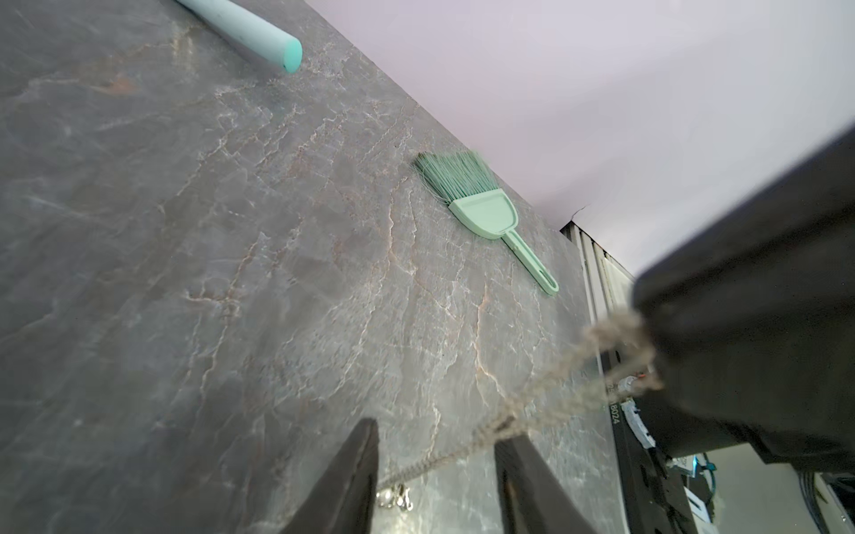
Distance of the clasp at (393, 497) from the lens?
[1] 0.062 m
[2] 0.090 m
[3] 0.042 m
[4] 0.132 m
[4]
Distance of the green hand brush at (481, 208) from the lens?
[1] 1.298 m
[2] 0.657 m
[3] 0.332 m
[3]
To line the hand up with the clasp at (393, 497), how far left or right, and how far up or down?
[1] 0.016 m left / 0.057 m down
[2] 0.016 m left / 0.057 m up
[1]
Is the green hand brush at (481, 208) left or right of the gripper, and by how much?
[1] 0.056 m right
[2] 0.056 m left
[1]
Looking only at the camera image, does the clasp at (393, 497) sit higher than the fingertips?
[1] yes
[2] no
[2]
